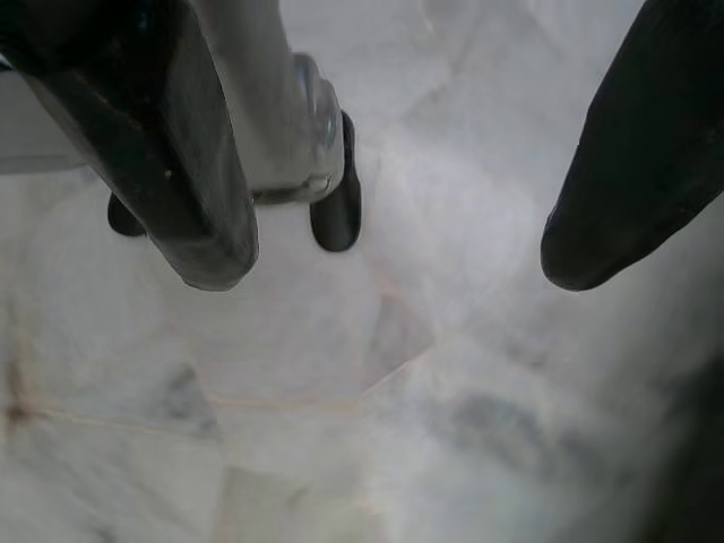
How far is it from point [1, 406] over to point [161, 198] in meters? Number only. 0.772
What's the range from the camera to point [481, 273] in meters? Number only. 0.631
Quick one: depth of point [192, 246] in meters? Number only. 0.074
